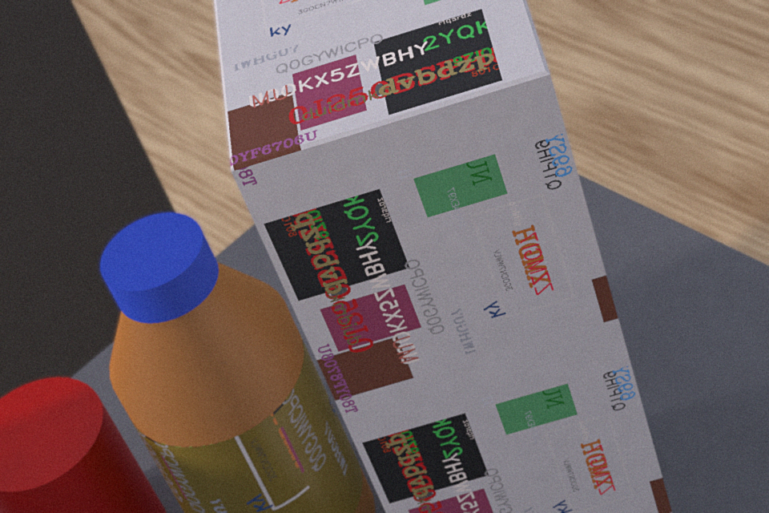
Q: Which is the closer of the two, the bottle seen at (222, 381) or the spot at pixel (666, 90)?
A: The bottle seen at (222, 381).
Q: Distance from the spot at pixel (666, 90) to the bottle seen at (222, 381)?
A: Around 1187 mm.
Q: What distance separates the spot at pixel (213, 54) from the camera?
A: Approximately 1876 mm.
